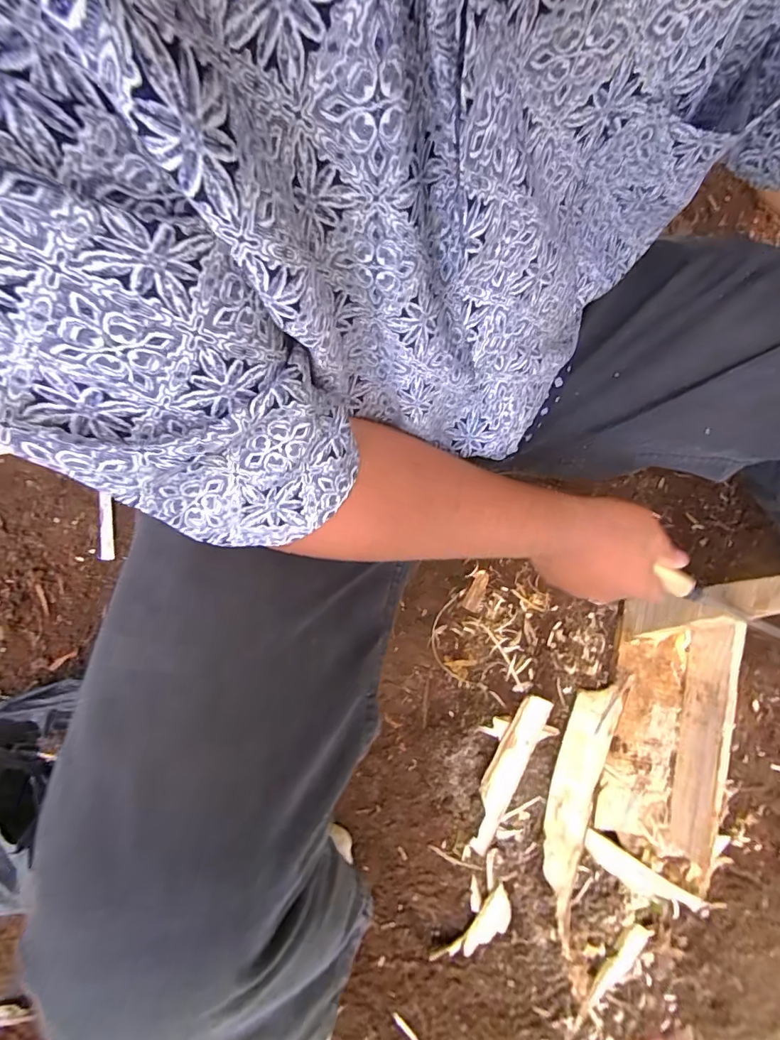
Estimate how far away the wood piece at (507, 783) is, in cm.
58.0
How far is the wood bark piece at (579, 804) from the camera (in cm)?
57.8
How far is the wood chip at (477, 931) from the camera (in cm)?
59.2
